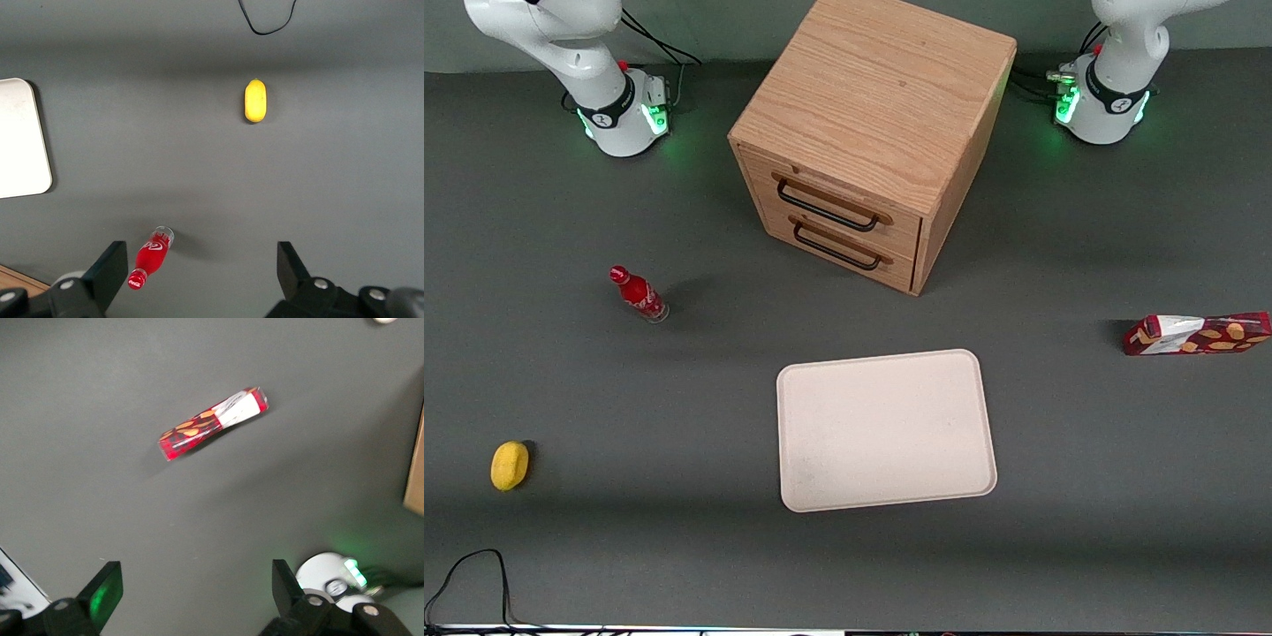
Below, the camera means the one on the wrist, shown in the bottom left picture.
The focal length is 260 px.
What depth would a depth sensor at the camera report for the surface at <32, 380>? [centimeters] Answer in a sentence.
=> From the lens, the surface at <32, 380> is about 51.6 centimeters away.
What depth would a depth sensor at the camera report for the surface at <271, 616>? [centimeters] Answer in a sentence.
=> From the lens, the surface at <271, 616> is about 74.7 centimeters away.
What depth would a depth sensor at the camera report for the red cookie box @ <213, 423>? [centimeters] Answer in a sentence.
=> From the lens, the red cookie box @ <213, 423> is about 46.3 centimeters away.
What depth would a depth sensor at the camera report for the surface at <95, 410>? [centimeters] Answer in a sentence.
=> From the lens, the surface at <95, 410> is about 54.1 centimeters away.
